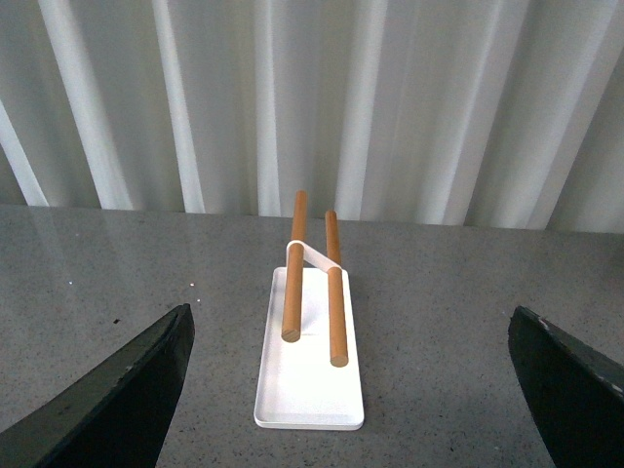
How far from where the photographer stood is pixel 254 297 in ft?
1.750

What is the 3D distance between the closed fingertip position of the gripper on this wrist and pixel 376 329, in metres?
0.407

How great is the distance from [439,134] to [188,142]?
0.422m

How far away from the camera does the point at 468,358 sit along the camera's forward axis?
45.6 centimetres

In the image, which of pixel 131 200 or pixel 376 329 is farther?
pixel 131 200

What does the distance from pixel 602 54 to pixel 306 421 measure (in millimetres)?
628

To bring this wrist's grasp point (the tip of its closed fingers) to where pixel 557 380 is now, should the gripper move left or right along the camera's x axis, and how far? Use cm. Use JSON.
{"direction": "right", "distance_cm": 4.4}

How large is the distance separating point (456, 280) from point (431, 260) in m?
0.056

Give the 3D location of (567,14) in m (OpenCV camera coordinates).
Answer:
(0.360, -0.318, 0.543)

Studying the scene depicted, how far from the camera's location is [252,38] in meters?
0.582

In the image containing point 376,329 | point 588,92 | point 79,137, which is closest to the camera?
point 376,329

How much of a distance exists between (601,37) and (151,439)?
2.299 ft

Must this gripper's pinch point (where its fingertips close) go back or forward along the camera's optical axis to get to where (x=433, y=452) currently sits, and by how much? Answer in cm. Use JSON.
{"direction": "forward", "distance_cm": 25.4}

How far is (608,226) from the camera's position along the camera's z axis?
73.9cm

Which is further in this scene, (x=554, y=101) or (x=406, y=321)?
(x=554, y=101)

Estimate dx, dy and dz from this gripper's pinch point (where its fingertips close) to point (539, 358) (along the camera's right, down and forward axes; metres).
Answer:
(0.043, 0.005, -0.014)

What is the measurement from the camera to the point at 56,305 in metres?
0.508

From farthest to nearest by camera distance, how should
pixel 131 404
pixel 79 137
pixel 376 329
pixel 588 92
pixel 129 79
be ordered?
1. pixel 79 137
2. pixel 129 79
3. pixel 588 92
4. pixel 376 329
5. pixel 131 404

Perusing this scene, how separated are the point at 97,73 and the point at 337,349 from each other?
0.574 meters

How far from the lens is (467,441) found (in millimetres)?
366

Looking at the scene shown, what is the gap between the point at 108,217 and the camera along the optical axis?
2.325 feet

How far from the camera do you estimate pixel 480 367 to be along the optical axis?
0.445m

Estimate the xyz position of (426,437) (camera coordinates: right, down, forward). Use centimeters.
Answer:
(10.9, 18.8, 36.9)

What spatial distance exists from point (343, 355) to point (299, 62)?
46.3 cm

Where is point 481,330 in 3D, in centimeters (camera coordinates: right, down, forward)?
(21.8, 11.5, 49.8)

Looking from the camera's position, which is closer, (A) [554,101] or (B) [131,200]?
(A) [554,101]

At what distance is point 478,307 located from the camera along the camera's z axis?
535 millimetres
